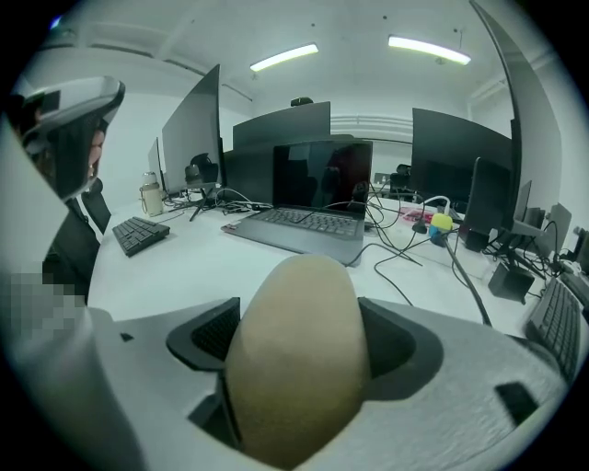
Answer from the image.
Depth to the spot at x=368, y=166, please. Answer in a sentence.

The spot at x=368, y=166 sits about 332 millimetres away.

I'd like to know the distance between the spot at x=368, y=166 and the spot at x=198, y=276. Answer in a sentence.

I get 449 millimetres.

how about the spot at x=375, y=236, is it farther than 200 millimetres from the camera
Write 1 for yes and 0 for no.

1

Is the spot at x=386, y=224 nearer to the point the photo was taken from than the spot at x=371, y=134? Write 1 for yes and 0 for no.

1

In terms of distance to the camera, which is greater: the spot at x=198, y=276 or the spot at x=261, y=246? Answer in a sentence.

I'd go with the spot at x=261, y=246.

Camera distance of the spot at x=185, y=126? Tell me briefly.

About 345 millimetres from the camera.

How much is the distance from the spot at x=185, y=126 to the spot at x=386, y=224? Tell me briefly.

approx 748 millimetres

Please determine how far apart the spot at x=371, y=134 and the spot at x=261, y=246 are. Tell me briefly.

approx 3603 millimetres

